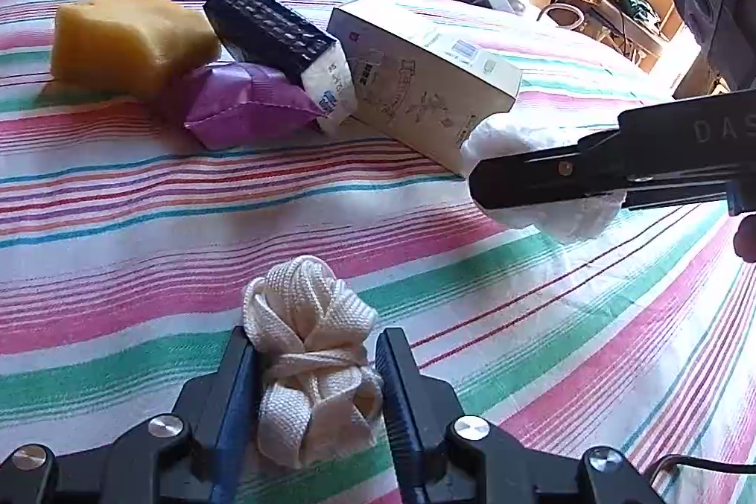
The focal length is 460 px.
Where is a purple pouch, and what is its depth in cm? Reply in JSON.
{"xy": [229, 103], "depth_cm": 15.4}
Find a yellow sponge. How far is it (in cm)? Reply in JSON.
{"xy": [126, 39], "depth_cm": 17.2}
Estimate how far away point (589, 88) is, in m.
0.393
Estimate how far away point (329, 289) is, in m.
0.112
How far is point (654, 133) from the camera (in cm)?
9.2
